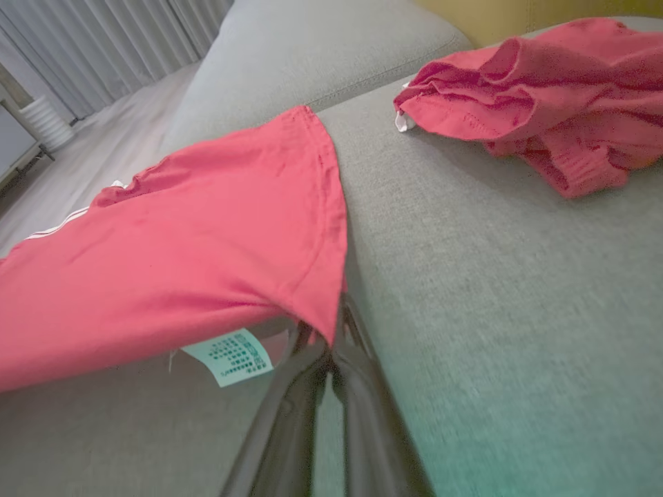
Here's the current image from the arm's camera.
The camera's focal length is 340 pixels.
camera range to the red shirt located at (195, 234):
8.6 inches
farther from camera (the spot at (313, 178) vs the spot at (655, 332)):
The spot at (313, 178)
the spot at (655, 332) / the red shirt located at (195, 234) distance:
9.1 inches
